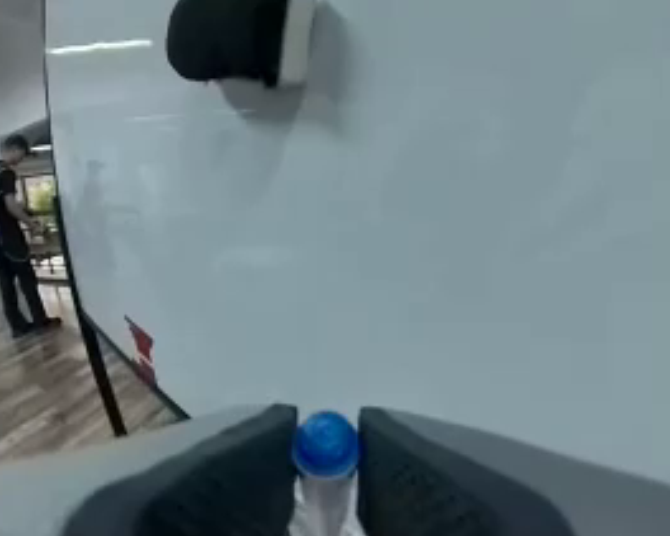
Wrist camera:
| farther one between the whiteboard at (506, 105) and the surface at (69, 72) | The surface at (69, 72). |
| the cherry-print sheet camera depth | Not in the image. |
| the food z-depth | Not in the image. |
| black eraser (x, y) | (237, 39) |
